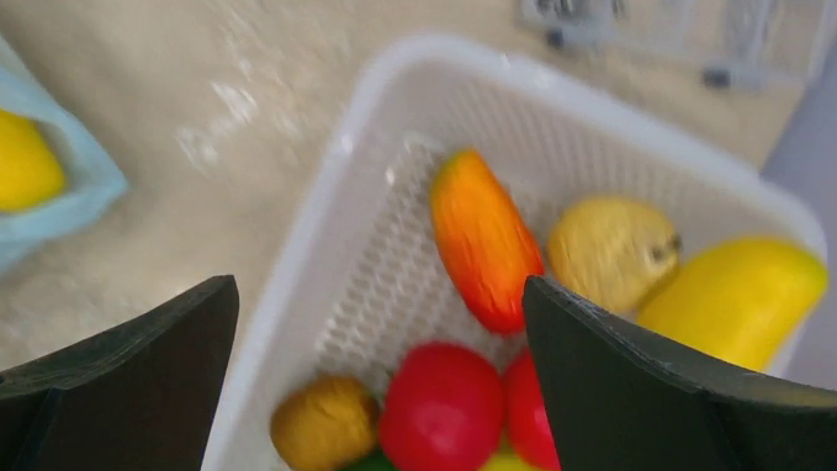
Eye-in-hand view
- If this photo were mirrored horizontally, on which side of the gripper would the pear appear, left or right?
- left
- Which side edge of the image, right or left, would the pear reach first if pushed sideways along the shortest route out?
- right
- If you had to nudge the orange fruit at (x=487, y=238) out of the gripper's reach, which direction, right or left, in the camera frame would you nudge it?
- right
